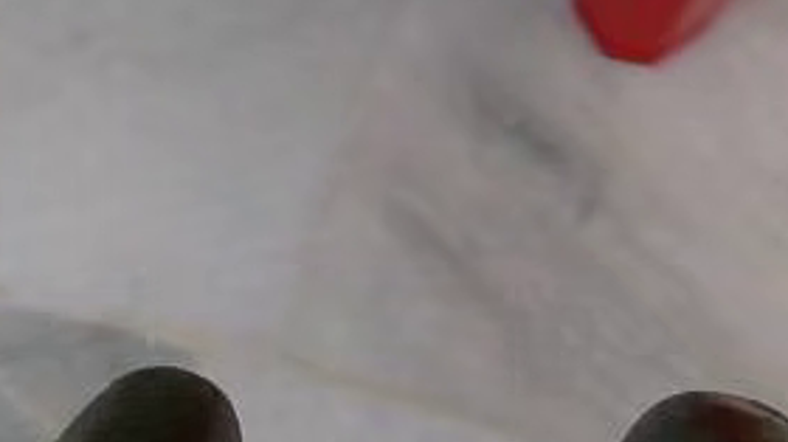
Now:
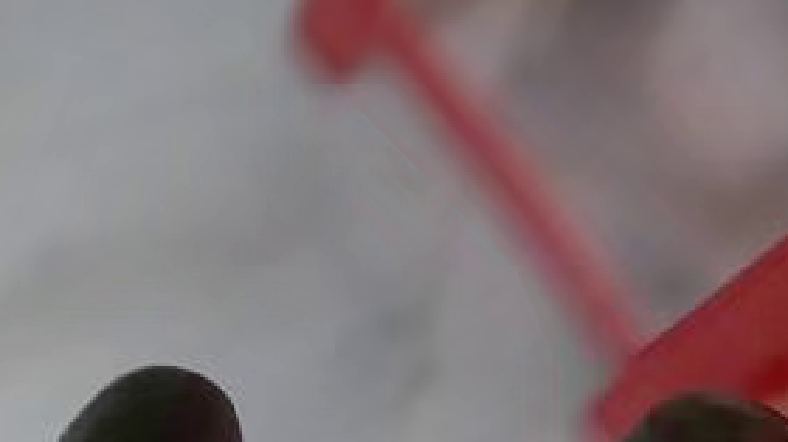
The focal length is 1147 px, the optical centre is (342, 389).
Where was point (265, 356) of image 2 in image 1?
out of view
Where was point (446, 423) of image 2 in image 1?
[436, 7]
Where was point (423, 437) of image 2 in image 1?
[413, 19]
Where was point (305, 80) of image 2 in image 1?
out of view
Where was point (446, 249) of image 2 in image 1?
out of view
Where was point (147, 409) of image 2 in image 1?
on the gripper
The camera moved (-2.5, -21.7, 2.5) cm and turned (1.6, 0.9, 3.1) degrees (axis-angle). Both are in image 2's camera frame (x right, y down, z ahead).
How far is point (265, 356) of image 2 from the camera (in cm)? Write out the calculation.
Match in image 1: out of view, so can't triangulate
Depth by eye ~ 62.7 cm
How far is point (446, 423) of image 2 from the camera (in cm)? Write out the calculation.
Match in image 1: (436, 7)
Lens distortion: small
Corrected for the turn = (436, 7) rotated by (-1.6, -0.9, -3.1) degrees = (397, 39)
Shift in y = 39 - 423 = -384 px
Pixels from centre = 39 - 389 = -350 px
Depth = (focal length * move down - pixels from centre * move ahead) / shift = (1147 * (-21.7) - (-350) * 2.5) / (-384) = (-24889.9 - (-875)) / (-384) = -24014.9 / (-384) = 62.5 cm
